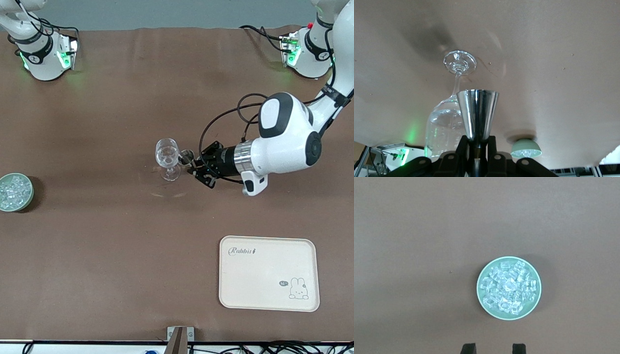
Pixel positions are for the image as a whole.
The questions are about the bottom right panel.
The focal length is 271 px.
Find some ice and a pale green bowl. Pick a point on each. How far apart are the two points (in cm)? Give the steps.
Ice: at (510, 288), depth: about 57.2 cm
Pale green bowl: at (483, 304), depth: about 56.3 cm
Offset across the image: about 6.5 cm
Depth offset = 57.2 - 56.3 = 0.9 cm
Total distance = sqrt(offset across the image^2 + depth offset^2) = sqrt(6.5^2 + 0.9^2) = 6.6 cm
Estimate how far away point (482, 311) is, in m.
0.616
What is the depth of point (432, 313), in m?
0.616
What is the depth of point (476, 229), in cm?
59.9
